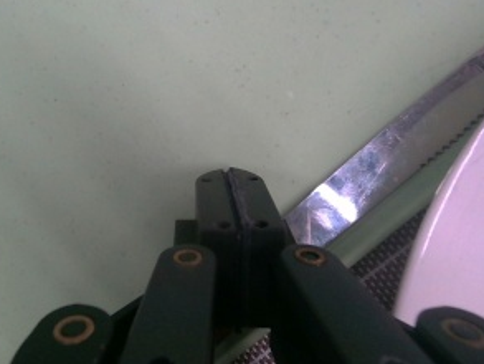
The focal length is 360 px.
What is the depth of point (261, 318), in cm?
7.8
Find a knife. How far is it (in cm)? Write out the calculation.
Location: (430, 128)
Endpoints: (407, 107), (444, 154)
Apparent size = sqrt((444 - 407)^2 + (154 - 107)^2) = 60 px
True size ≈ 1.7 cm
Depth = focal length * true size / apparent size = 360 * 1.7 / 60 = 10.2 cm
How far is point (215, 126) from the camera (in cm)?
11.2
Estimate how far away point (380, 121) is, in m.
0.107
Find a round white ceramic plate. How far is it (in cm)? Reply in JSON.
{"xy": [474, 272], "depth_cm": 7.6}
